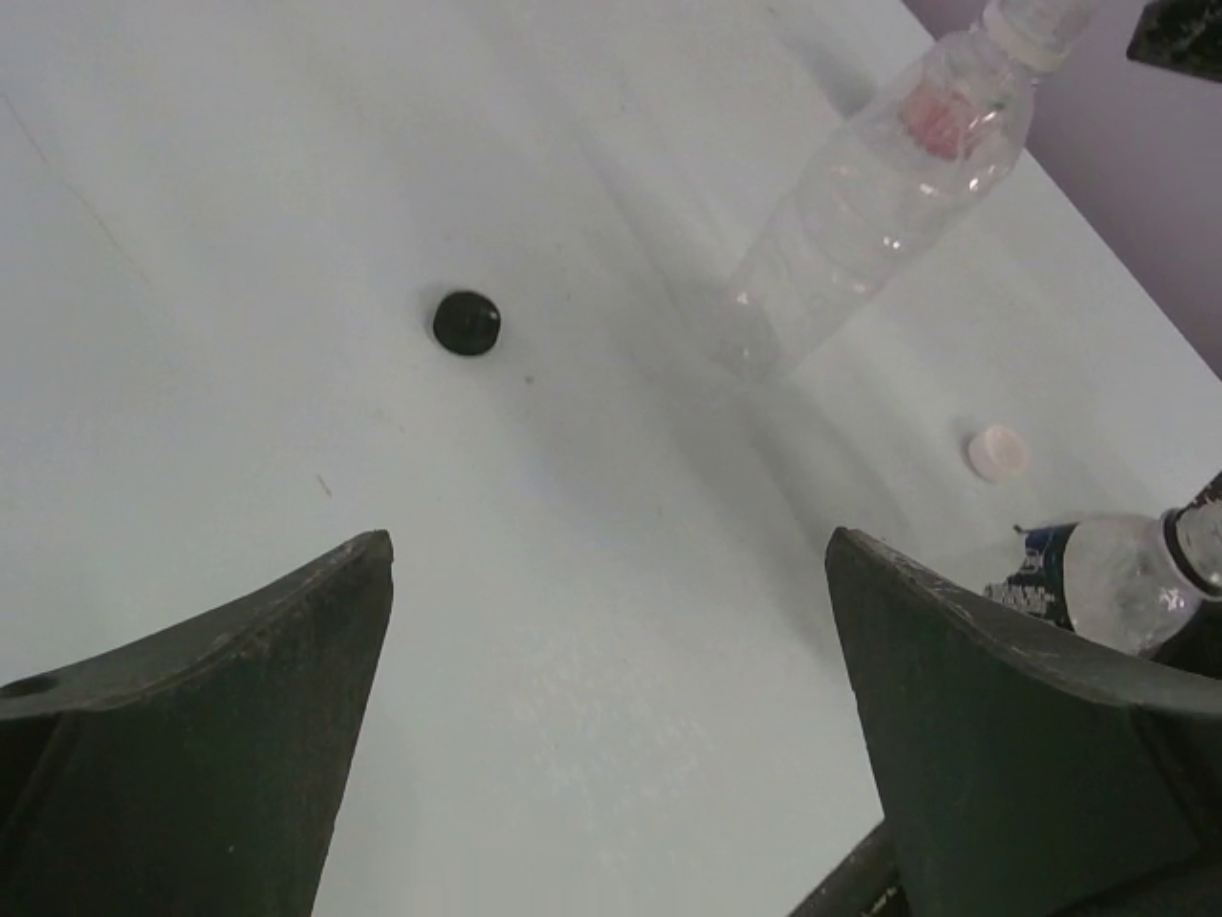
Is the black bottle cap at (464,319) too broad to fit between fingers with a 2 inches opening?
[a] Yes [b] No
b
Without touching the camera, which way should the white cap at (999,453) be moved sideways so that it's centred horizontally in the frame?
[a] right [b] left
b
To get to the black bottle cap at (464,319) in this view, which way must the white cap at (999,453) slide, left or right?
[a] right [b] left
b
